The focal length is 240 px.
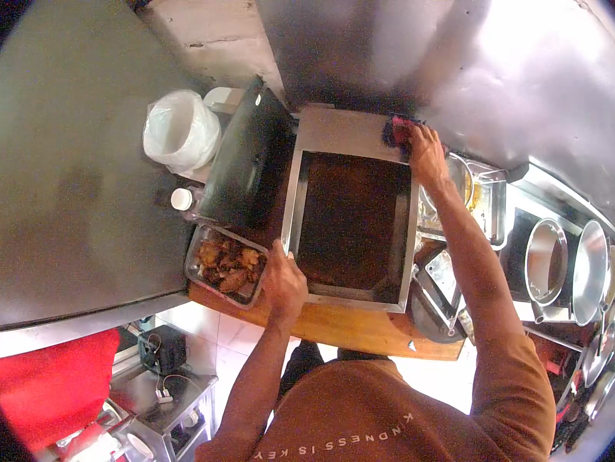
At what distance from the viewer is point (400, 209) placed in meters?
0.62

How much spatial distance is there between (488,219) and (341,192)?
0.48 meters

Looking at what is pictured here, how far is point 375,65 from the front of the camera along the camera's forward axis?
0.49 metres

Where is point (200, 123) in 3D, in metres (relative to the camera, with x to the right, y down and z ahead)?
(-0.195, -0.193, 0.364)

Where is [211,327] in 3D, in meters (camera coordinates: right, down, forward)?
(-0.647, 0.648, 1.401)

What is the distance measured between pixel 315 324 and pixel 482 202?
63.4 cm

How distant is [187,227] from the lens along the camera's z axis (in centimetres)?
61.5

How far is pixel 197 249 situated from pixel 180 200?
0.30 m

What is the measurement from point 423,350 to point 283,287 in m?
0.50

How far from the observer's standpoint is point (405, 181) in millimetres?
616

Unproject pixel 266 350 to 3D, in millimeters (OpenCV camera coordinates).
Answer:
(-76, 219, 391)

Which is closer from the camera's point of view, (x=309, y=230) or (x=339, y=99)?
(x=339, y=99)

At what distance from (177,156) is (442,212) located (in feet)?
1.60

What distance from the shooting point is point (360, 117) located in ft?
1.64

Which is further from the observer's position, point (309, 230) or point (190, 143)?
point (309, 230)

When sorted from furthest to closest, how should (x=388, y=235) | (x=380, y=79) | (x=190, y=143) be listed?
(x=388, y=235) > (x=380, y=79) > (x=190, y=143)

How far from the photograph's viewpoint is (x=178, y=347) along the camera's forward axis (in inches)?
49.96

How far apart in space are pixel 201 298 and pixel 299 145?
1.736 feet

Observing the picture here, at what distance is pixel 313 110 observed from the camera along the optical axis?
500 mm

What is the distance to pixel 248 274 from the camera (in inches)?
25.35

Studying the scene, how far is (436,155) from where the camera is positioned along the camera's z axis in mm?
394

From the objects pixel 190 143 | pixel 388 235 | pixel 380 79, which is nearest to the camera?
pixel 190 143

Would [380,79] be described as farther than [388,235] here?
No
